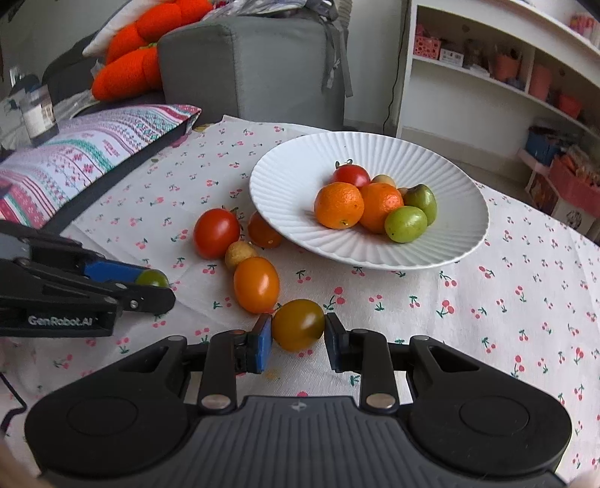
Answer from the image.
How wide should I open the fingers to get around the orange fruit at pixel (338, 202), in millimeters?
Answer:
37
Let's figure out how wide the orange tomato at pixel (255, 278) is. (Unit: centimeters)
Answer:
3.0
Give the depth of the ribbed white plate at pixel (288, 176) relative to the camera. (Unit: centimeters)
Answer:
25.6
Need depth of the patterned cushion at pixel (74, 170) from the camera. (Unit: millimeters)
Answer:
264
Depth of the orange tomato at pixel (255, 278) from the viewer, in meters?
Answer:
0.177
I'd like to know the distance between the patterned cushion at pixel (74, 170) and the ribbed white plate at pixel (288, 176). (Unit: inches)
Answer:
11.3
